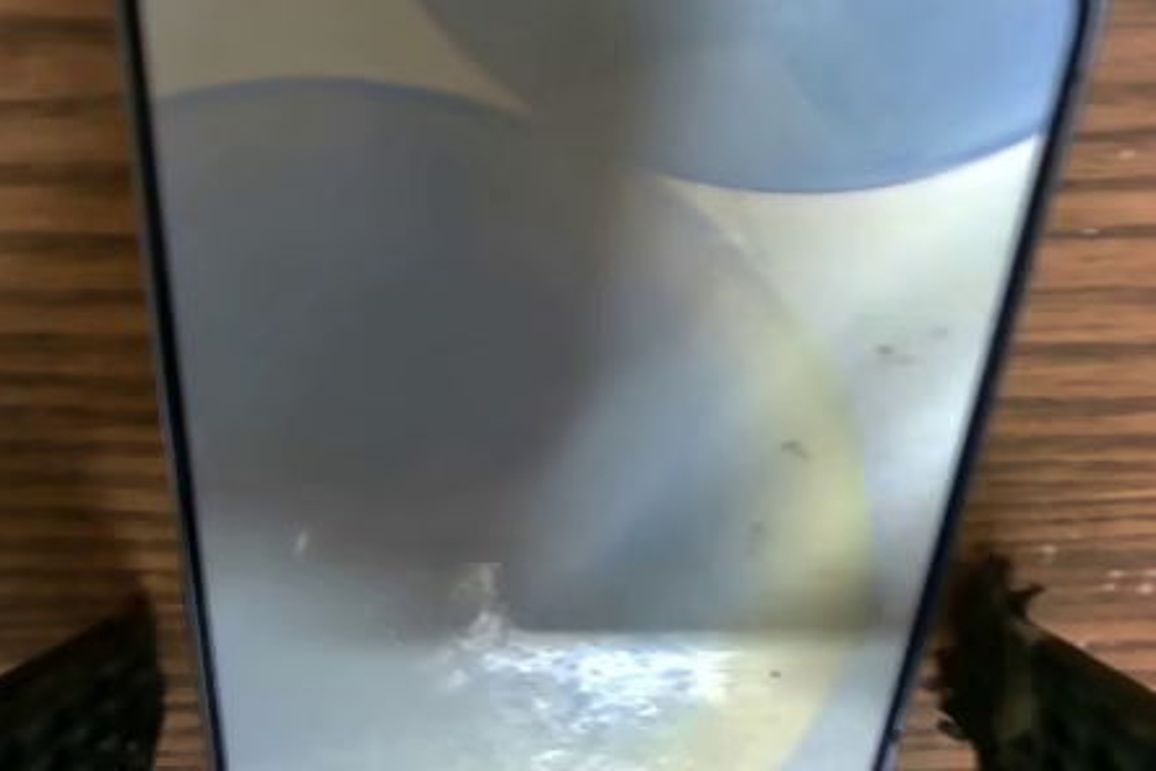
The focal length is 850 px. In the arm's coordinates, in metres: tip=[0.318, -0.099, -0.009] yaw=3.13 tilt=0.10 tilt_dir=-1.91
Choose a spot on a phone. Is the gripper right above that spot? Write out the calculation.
Phone: at (602, 154)
Where the gripper would land: (525, 665)
Error right in the image ≈ 0.006 m
Error up in the image ≈ 0.056 m
Image right, in the arm's axes = (cos(yaw), sin(yaw)) = (cos(3.13), sin(3.13)) = (-1.000, 0.012)
Image up, in the arm's axes = (-sin(yaw), cos(yaw)) = (-0.012, -1.000)
Move = error right × image right + error up × image up = 0.006 × (-1.000, 0.012) + 0.056 × (-0.012, -1.000) = (-0.007, -0.056) m
New position = tip + move = (0.318, -0.099) + (-0.007, -0.056) = (0.311, -0.155) m
Distance to move = √((-0.007)² + (-0.056)²) = 0.056 m
Lined up (within 0.02 m)? 0.056 ≥ 0.02, so no
